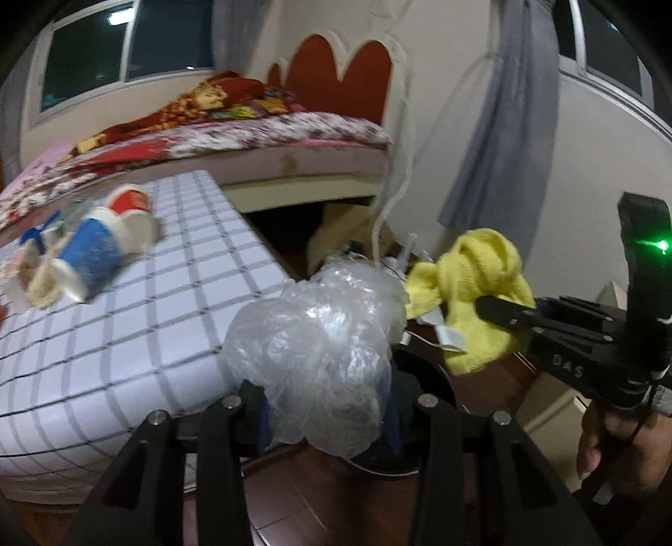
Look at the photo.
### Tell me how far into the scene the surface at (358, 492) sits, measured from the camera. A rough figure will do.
40 centimetres.

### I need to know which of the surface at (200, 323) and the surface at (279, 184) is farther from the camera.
The surface at (279, 184).

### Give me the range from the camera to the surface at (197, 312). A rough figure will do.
18 centimetres.

